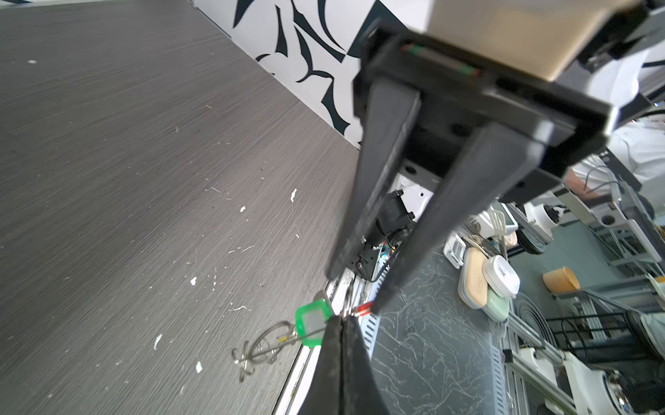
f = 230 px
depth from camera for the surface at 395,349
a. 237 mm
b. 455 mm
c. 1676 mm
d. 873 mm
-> b. 455 mm
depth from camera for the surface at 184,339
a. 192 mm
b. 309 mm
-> b. 309 mm
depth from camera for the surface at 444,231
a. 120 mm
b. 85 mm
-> b. 85 mm
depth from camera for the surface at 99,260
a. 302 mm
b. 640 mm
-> a. 302 mm
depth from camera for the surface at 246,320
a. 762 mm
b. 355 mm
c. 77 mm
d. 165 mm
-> b. 355 mm
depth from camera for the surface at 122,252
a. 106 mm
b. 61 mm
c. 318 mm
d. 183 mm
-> c. 318 mm
